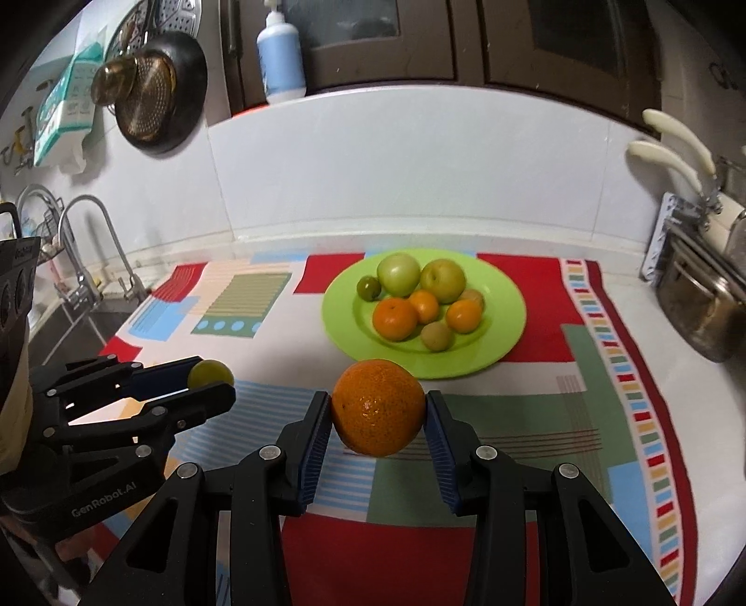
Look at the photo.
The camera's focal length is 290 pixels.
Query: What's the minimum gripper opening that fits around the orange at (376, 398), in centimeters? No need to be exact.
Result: 4 centimeters
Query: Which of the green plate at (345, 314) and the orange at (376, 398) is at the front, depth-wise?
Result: the orange
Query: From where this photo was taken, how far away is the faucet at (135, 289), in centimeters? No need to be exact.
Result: 41 centimeters
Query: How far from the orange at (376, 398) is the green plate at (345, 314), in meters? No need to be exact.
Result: 0.21 meters
